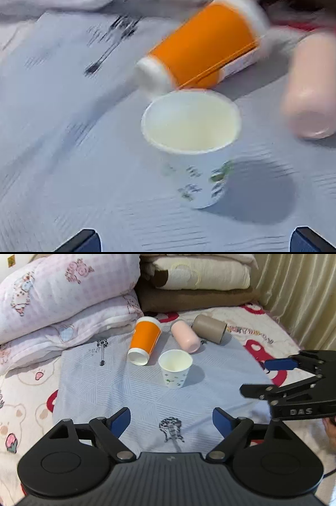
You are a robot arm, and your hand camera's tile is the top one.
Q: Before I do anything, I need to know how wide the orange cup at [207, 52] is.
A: 72 millimetres
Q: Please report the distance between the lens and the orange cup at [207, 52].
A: 414 millimetres
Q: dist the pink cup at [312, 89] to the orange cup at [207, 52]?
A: 113 millimetres
